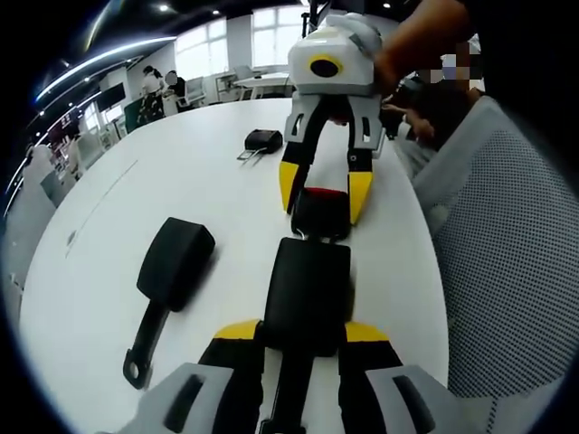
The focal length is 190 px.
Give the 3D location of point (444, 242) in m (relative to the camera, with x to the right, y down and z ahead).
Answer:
(0.171, 0.014, 0.176)

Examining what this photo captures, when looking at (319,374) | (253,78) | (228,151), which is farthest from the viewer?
(253,78)

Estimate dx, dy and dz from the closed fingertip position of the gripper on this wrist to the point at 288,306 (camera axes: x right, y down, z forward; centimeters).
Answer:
(-0.9, -1.6, -1.4)

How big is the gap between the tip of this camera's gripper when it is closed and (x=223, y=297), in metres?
0.06

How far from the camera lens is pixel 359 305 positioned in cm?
12.4

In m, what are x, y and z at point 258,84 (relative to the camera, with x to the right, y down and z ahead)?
(-0.374, -1.371, 1.381)

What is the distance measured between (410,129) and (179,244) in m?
0.95

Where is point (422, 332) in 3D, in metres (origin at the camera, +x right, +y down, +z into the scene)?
(0.092, 0.075, 0.105)

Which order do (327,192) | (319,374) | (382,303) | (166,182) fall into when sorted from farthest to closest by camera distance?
(166,182) → (327,192) → (382,303) → (319,374)

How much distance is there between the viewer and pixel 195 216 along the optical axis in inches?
7.18

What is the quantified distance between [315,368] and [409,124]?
0.98 meters

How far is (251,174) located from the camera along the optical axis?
0.749 ft

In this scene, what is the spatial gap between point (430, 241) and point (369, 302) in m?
0.10

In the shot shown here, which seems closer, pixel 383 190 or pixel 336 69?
pixel 336 69

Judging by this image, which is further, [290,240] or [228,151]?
[228,151]

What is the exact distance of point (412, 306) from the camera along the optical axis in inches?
4.70

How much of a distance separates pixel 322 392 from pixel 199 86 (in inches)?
169.66

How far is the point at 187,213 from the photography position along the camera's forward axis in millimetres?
185

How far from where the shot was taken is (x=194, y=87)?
248.9cm

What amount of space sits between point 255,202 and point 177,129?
0.46 m

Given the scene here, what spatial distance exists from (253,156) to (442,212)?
0.881ft

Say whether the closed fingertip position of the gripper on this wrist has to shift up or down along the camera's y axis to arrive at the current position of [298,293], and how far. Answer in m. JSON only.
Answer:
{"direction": "up", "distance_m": 0.023}

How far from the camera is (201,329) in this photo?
111mm

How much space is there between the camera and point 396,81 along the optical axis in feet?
0.45

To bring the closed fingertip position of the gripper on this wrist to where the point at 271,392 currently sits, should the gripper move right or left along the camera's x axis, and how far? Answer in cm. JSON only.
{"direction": "left", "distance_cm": 2.0}

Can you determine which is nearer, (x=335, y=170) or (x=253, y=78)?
(x=335, y=170)

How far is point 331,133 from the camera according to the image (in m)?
0.32
